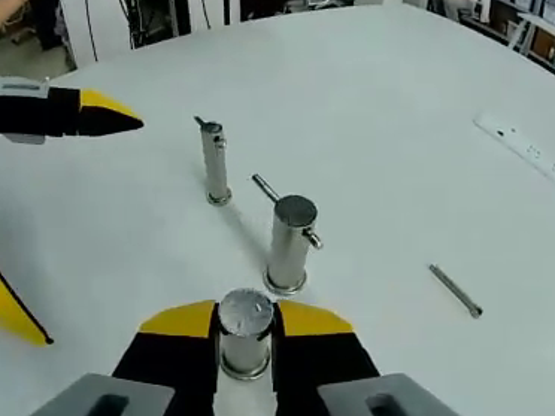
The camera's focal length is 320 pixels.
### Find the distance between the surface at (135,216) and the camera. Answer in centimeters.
21.2 centimeters

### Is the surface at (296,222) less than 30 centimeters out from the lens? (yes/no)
yes

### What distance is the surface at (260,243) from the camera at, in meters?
0.207 meters

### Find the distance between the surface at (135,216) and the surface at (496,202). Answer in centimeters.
31.1 centimeters

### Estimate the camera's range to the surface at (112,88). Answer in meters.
0.335 meters

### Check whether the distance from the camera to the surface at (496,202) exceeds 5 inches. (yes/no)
yes

